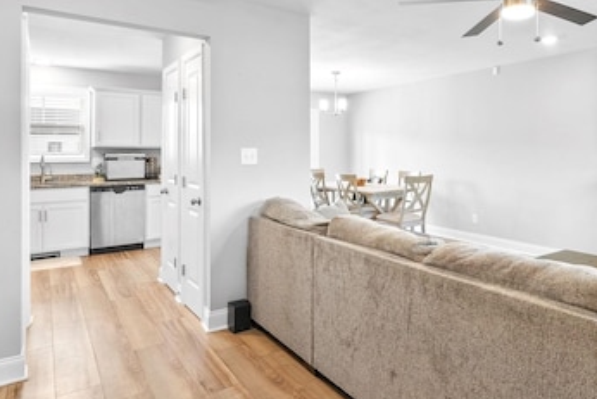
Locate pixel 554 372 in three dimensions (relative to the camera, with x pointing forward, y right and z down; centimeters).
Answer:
(125, 76, 51)

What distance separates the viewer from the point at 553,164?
4862mm

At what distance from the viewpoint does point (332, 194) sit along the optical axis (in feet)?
23.5

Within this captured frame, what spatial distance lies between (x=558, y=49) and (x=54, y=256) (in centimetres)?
626

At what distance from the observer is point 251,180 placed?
3.51 m

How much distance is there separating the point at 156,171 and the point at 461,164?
4.36 metres

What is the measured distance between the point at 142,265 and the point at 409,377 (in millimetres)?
4126

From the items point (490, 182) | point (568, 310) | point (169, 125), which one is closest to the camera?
point (568, 310)

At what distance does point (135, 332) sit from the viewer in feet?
11.5

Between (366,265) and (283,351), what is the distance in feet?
3.94

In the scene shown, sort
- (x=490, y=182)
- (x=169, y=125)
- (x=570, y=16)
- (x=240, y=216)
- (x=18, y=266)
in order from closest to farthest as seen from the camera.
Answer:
(x=570, y=16)
(x=18, y=266)
(x=240, y=216)
(x=169, y=125)
(x=490, y=182)

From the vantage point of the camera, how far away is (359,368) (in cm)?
219

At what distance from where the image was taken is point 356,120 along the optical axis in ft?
28.0

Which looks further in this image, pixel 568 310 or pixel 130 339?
pixel 130 339

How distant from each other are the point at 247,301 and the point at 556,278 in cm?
248

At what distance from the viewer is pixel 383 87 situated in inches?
300

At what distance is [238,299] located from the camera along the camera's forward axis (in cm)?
355

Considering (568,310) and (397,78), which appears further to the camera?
(397,78)

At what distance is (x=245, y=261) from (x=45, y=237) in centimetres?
327

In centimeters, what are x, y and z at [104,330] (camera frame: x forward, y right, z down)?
(358, -128, 87)

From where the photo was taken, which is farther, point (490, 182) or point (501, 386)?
point (490, 182)

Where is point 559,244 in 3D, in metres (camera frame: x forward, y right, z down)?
(4.90, 3.15, 0.55)

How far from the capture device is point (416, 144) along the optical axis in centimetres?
702
